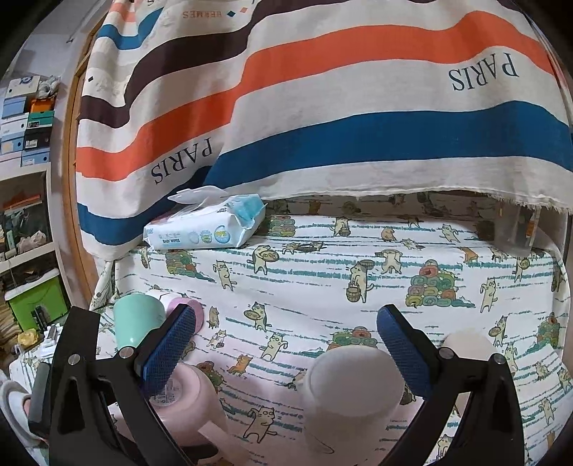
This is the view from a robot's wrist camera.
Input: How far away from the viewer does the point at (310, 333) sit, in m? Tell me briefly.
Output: The depth is 0.305 meters.
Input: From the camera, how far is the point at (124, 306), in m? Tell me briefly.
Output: That's 0.244 meters.
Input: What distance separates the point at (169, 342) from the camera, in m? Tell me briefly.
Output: Looks like 0.079 meters.
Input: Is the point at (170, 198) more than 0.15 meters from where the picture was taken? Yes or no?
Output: yes
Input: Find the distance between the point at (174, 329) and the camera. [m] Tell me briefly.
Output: It's about 0.086 meters away.
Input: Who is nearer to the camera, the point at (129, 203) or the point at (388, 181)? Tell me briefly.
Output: The point at (388, 181) is nearer.
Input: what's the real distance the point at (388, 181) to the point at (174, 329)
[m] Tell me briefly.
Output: approx 0.281 meters
